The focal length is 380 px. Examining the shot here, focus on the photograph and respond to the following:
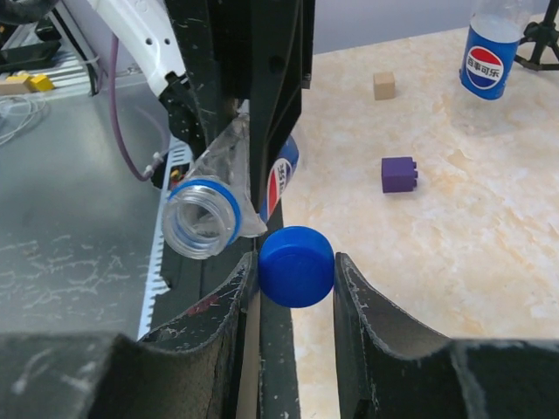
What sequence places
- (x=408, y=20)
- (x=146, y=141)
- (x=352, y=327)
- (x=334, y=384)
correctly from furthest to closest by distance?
(x=408, y=20)
(x=146, y=141)
(x=334, y=384)
(x=352, y=327)

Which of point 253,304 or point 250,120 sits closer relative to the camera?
point 253,304

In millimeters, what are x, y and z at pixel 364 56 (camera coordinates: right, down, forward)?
(155, -277, 673)

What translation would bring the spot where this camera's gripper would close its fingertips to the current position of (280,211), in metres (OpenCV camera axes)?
(-0.006, -0.019, 0.344)

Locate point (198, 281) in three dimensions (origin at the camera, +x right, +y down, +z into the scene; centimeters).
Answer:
(-9.2, 8.3, 44.5)

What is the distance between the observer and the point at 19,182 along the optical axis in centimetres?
62.3

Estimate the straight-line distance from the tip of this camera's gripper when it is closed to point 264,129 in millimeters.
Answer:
79

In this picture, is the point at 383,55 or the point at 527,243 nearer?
the point at 527,243

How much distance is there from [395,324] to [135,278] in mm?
435

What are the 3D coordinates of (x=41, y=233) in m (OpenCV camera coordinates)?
(-0.325, 0.033, 0.542)

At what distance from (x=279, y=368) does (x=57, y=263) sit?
0.325m

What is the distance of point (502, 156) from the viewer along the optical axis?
0.475 meters

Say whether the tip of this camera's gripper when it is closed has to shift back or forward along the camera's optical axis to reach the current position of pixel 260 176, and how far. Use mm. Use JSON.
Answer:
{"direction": "forward", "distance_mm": 56}

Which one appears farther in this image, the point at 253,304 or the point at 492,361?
the point at 253,304

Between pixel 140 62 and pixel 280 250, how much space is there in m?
0.394

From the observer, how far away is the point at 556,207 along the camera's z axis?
414 millimetres

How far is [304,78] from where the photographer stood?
22.6 cm

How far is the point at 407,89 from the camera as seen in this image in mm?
594

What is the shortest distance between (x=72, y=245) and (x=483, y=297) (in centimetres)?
50.5

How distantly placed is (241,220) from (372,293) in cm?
7.7

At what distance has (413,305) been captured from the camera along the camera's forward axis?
38.1 centimetres

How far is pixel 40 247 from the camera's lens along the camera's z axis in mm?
527

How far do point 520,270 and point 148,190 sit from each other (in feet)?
1.595

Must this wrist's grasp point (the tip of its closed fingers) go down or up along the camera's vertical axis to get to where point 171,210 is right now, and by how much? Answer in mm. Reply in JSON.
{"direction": "up", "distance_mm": 21}

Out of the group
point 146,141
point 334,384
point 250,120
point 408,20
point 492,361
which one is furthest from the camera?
point 408,20

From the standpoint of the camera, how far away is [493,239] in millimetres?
407

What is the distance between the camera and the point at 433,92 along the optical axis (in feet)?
1.903
